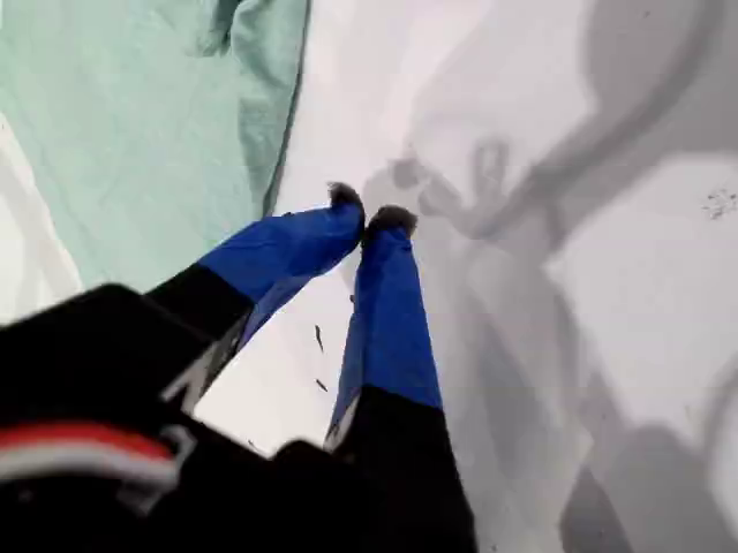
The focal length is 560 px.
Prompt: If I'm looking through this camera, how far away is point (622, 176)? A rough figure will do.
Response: Approximately 16 cm.

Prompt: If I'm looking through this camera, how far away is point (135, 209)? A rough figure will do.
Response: Approximately 32 cm.

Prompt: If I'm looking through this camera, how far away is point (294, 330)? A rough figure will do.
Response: Approximately 26 cm.

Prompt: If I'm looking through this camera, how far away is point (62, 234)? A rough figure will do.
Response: Approximately 38 cm.

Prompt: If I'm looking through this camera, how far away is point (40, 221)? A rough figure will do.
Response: Approximately 41 cm.

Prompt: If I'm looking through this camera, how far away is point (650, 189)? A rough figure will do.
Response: Approximately 16 cm.

